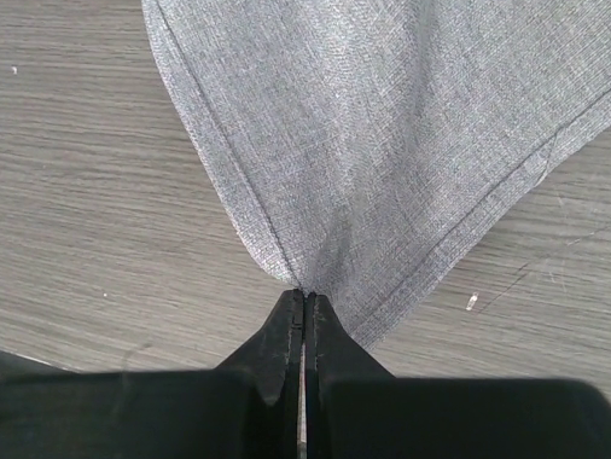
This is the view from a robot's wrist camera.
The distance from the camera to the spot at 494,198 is 18.1 cm.
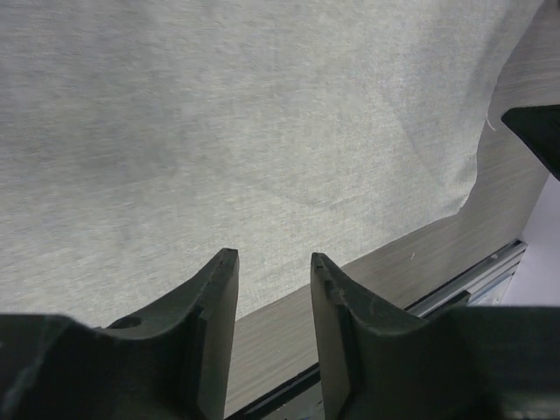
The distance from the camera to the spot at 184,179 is 19.5 cm.
